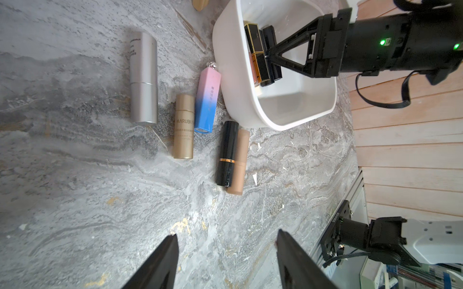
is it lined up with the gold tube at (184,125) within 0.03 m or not no
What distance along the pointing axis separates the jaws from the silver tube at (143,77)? 3.4 in along the approach axis.
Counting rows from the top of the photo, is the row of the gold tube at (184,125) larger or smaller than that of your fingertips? The row number is smaller for the gold tube at (184,125).
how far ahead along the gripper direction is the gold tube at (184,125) Close to 3.7 in.
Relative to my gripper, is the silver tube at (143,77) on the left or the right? Hmm, left.
